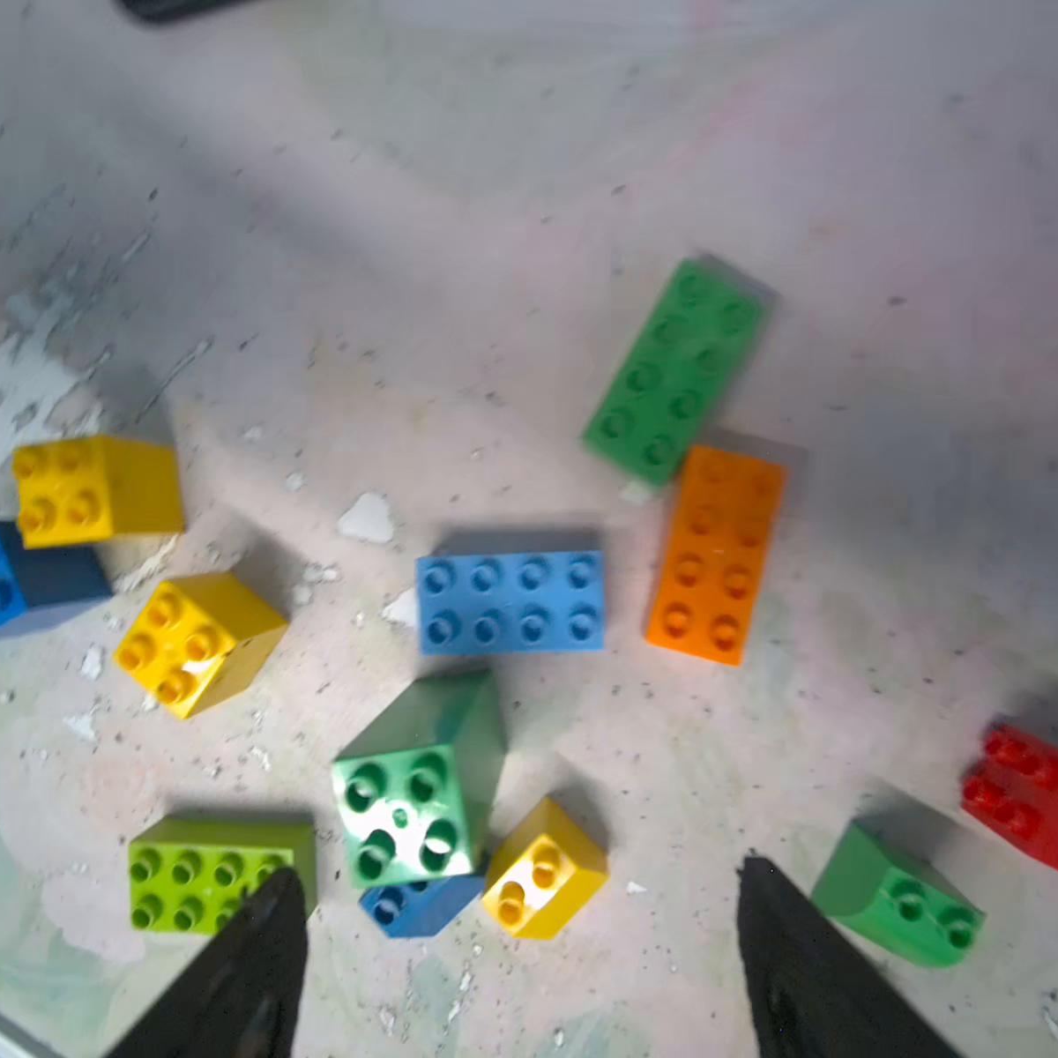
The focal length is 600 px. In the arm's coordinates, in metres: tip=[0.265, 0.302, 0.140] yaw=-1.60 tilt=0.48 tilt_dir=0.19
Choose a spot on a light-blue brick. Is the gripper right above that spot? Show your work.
Light-blue brick: pixel (512, 602)
Going straight down, the gripper lands at: (550, 694)
Gap right in the image ≈ -0.012 m
Gap up in the image ≈ 0.034 m
Image right, in the arm's axes = (cos(yaw), sin(yaw)) = (cos(-1.60), sin(-1.60)) = (-0.029, -1.000)
Image up, in the arm's axes = (-sin(yaw), cos(yaw)) = (1.000, -0.029)
Move = gap right * image right + gap up * image up = -0.012 * (-0.029, -1.000) + 0.034 * (1.000, -0.029) = (0.034, 0.011) m
Target = tip + move = (0.265, 0.302) + (0.034, 0.011) = (0.299, 0.313) m
Distance to move = sqrt(0.034^2 + 0.011^2) = 0.036 m
Lined up (within 0.02 m)? 0.036 >= 0.02, so no
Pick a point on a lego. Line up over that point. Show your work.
Lego: pixel (413, 796)
Going straight down, the gripper lands at: (550, 694)
Gap right in the image ≈ -0.029 m
Gap up in the image ≈ -0.006 m
Image right, in the arm's axes = (cos(yaw), sin(yaw)) = (cos(-1.60), sin(-1.60)) = (-0.029, -1.000)
Image up, in the arm's axes = (-sin(yaw), cos(yaw)) = (1.000, -0.029)
Move = gap right * image right + gap up * image up = -0.029 * (-0.029, -1.000) + (-0.006) * (1.000, -0.029) = (-0.005, 0.029) m
Target = tip + move = (0.265, 0.302) + (-0.005, 0.029) = (0.260, 0.331) m
Distance to move = sqrt((-0.005)^2 + 0.029^2) = 0.029 m
Lined up to begin with (within 0.02 m)? 0.029 >= 0.02, so no
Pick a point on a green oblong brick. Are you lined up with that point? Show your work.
Green oblong brick: pixel (677, 367)
Going straight down, the gripper lands at: (550, 694)
Gap right in the image ≈ 0.043 m
Gap up in the image ≈ 0.106 m
Image right, in the arm's axes = (cos(yaw), sin(yaw)) = (cos(-1.60), sin(-1.60)) = (-0.029, -1.000)
Image up, in the arm's axes = (-sin(yaw), cos(yaw)) = (1.000, -0.029)
Move = gap right * image right + gap up * image up = 0.043 * (-0.029, -1.000) + 0.106 * (1.000, -0.029) = (0.105, -0.046) m
Target = tip + move = (0.265, 0.302) + (0.105, -0.046) = (0.370, 0.256) m
Distance to move = sqrt(0.105^2 + (-0.046)^2) = 0.115 m
Lined up (within 0.02 m)? 0.115 >= 0.02, so no
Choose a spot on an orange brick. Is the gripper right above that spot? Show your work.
Orange brick: pixel (715, 554)
Going straight down, the gripper lands at: (550, 694)
Gap right in the image ≈ 0.056 m
Gap up in the image ≈ 0.050 m
Image right, in the arm's axes = (cos(yaw), sin(yaw)) = (cos(-1.60), sin(-1.60)) = (-0.029, -1.000)
Image up, in the arm's axes = (-sin(yaw), cos(yaw)) = (1.000, -0.029)
Move = gap right * image right + gap up * image up = 0.056 * (-0.029, -1.000) + 0.050 * (1.000, -0.029) = (0.048, -0.057) m
Target = tip + move = (0.265, 0.302) + (0.048, -0.057) = (0.313, 0.245) m
Distance to move = sqrt(0.048^2 + (-0.057)^2) = 0.075 m
Lined up (within 0.02 m)? 0.075 >= 0.02, so no
